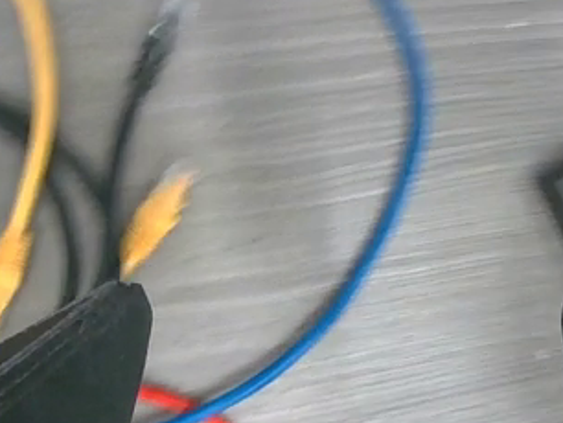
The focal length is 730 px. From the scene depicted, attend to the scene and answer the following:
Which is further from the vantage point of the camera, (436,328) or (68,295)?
(436,328)

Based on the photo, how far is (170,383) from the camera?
307 millimetres

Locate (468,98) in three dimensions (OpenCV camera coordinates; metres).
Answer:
(0.085, -0.052, 0.322)

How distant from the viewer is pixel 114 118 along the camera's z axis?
0.302 metres

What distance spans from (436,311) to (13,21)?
213 mm

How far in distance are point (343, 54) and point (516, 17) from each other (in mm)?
85

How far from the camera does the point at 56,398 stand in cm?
11.0

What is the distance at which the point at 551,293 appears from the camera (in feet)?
1.082

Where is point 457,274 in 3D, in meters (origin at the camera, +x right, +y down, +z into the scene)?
(0.080, 0.029, 0.323)

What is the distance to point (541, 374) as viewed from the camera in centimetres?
33.0

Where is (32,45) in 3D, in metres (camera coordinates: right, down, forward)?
(-0.097, -0.065, 0.297)

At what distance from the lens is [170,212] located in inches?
11.55

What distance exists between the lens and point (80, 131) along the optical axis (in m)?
0.300

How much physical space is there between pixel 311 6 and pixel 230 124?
0.203ft

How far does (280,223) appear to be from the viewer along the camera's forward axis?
312 mm

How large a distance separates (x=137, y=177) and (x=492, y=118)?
0.521 ft

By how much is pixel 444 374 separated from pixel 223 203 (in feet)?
0.414

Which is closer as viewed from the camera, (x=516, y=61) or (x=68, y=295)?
(x=68, y=295)

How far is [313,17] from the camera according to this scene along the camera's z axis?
0.311 m

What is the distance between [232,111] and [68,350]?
204 millimetres

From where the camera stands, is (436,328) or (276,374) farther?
(436,328)
